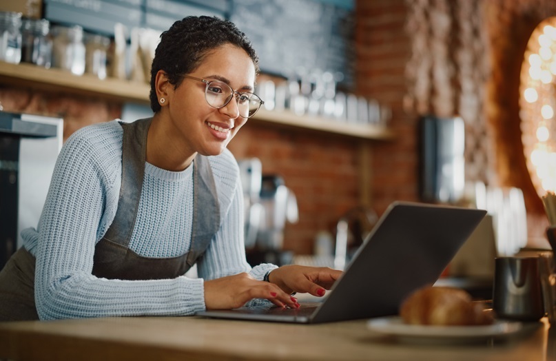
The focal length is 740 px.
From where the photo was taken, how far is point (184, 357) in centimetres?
91

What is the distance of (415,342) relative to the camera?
38.0 inches

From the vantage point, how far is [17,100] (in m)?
2.89

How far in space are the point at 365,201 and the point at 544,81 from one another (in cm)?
201

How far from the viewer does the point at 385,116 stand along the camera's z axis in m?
4.37

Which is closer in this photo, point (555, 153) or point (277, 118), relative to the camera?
point (277, 118)

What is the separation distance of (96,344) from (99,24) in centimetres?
235

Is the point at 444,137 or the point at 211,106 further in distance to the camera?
the point at 444,137

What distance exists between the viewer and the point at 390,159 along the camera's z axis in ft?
14.5

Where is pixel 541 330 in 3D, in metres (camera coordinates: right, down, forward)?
(0.42, 0.24, 1.18)

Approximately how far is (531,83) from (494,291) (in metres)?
4.45

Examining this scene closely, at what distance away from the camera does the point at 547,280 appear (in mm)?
1322

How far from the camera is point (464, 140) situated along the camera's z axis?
4.64 meters

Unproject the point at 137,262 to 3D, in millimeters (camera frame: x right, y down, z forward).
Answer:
(-334, 196, 1750)

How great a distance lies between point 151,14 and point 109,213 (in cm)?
197

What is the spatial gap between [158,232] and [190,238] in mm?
97

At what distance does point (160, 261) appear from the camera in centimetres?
179

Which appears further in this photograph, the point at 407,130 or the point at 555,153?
the point at 555,153

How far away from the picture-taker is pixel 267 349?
90cm

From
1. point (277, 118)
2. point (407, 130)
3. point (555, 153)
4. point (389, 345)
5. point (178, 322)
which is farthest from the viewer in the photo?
point (555, 153)

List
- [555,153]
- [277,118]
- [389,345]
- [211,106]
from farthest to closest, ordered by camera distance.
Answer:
[555,153] → [277,118] → [211,106] → [389,345]

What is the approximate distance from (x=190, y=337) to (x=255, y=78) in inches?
35.9

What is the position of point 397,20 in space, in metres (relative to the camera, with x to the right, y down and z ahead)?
(0.71, -0.96, 4.40)
